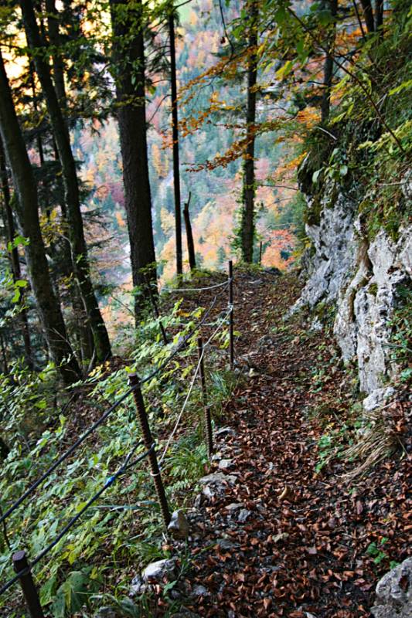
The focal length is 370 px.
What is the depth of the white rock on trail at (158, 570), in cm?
237.5
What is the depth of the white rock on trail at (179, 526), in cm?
265.0
